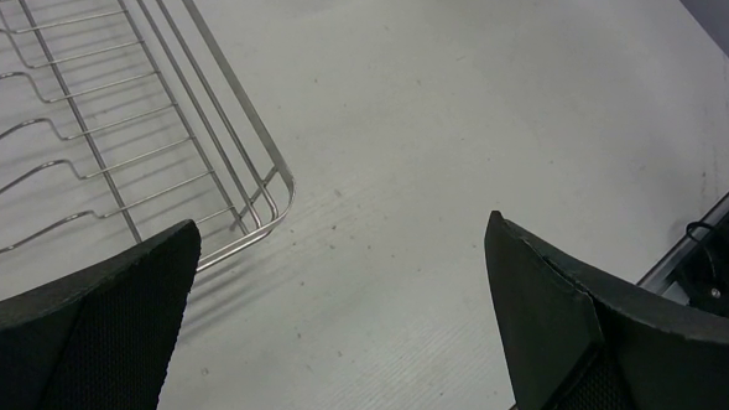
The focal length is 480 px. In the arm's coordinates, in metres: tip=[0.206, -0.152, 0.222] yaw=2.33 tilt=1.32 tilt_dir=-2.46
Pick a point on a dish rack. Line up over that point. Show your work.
Dish rack: pixel (114, 129)
Where the gripper would land: (261, 340)
Offset right in the picture: about -0.123 m
Offset up in the picture: about 0.143 m
Picture right, in the arm's axes = (cos(yaw), sin(yaw)) = (cos(2.33), sin(2.33)) = (-0.688, 0.725)
Picture up, in the arm's axes = (-sin(yaw), cos(yaw)) = (-0.725, -0.688)
Move = offset right * picture right + offset up * picture up = -0.123 * (-0.688, 0.725) + 0.143 * (-0.725, -0.688) = (-0.019, -0.188) m
New position = tip + move = (0.206, -0.152) + (-0.019, -0.188) = (0.187, -0.340) m
Distance to move = sqrt((-0.019)^2 + (-0.188)^2) = 0.189 m
Lined up before the move (within 0.02 m)? 0.189 >= 0.02, so no
